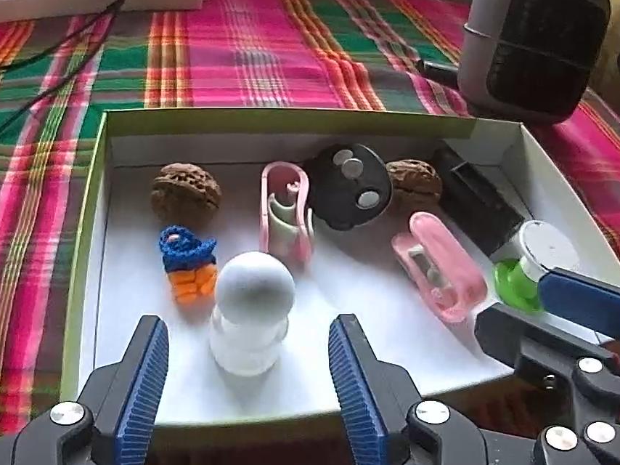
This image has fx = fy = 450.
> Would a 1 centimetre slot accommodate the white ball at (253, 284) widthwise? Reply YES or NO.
NO
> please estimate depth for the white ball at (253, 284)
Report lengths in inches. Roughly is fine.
6
